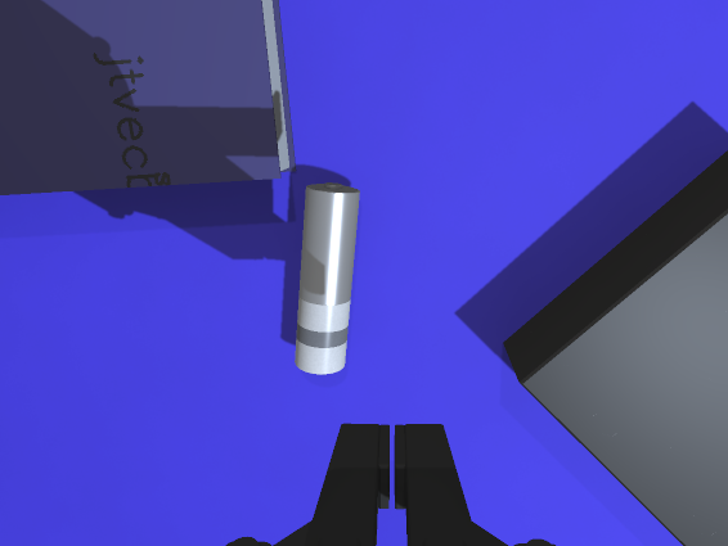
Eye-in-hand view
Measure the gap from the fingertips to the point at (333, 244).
0.072 m
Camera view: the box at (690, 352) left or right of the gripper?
right
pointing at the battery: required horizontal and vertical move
left 0.022 m / up 0.025 m
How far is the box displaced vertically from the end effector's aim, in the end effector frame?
up 0.006 m
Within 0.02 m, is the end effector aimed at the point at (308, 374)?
no
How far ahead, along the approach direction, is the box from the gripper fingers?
0.042 m
